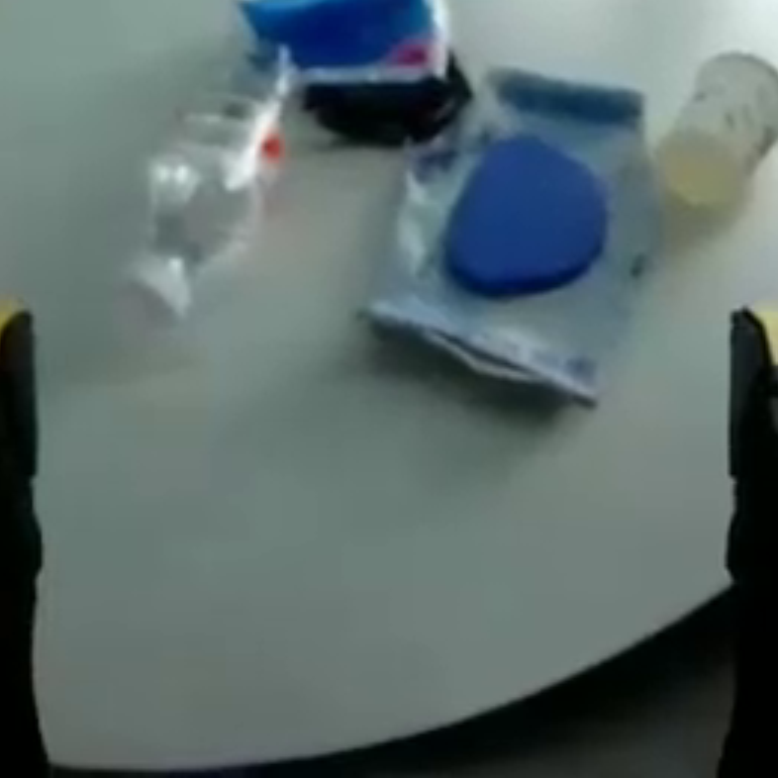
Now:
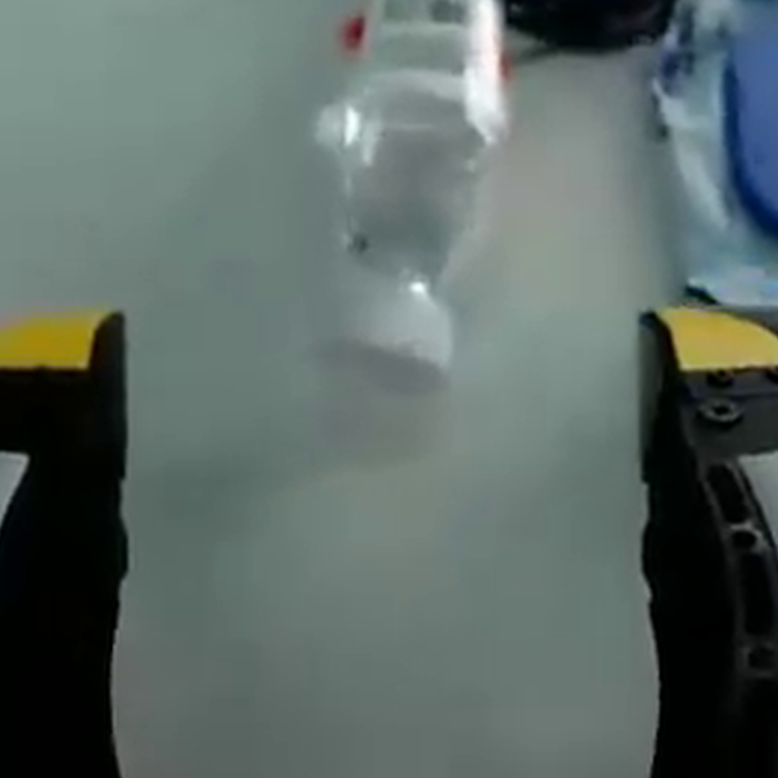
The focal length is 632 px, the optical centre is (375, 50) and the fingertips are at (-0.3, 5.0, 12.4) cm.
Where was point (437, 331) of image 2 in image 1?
[180, 290]
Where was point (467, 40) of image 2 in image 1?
[244, 131]
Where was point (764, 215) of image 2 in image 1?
[457, 271]
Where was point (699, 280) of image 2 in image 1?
[374, 305]
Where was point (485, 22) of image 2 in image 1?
[263, 121]
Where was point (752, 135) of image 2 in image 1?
[470, 214]
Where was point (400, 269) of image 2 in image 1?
[171, 255]
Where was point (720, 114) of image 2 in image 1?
[454, 197]
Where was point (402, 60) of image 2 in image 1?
[196, 138]
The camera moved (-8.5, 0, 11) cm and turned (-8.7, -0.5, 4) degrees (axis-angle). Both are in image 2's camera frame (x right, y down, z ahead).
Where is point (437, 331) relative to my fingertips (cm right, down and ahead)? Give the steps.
Match in image 1: (180, 290)
Lens distortion: too large to triangulate
Estimated depth: about 13.1 cm
Right of the camera: about 1.4 cm
Down from the camera: about 6.3 cm
Offset = (right, down, depth) - fingertips = (1.4, 6.3, 13.1) - (-0.3, 5.0, 12.4) = (1.7, 1.3, 0.7) cm
Would closing now pinch that exact spot? maybe
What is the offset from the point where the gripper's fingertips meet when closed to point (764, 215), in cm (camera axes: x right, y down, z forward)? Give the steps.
Match in image 1: (457, 271)
Lens distortion: too large to triangulate
Estimated depth: about 17.6 cm
Right of the camera: about 12.9 cm
Down from the camera: about 5.5 cm
Offset = (right, down, depth) - fingertips = (12.9, 5.5, 17.6) - (-0.3, 5.0, 12.4) = (13.2, 0.5, 5.2) cm
Would closing now pinch that exact spot? no
